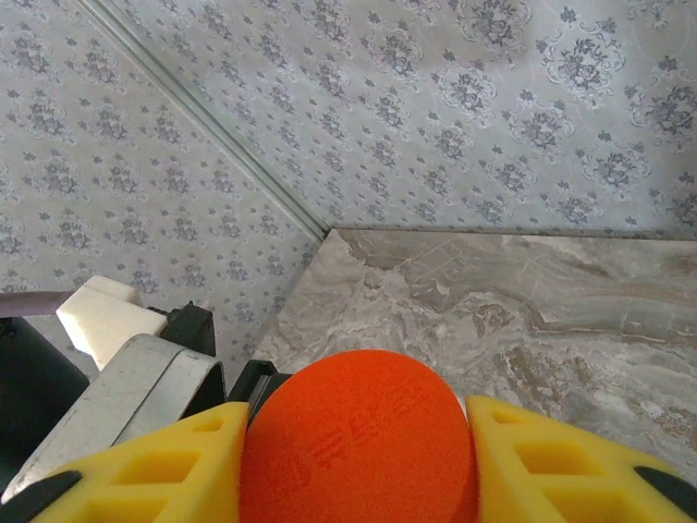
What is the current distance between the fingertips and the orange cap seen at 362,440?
0.3 inches
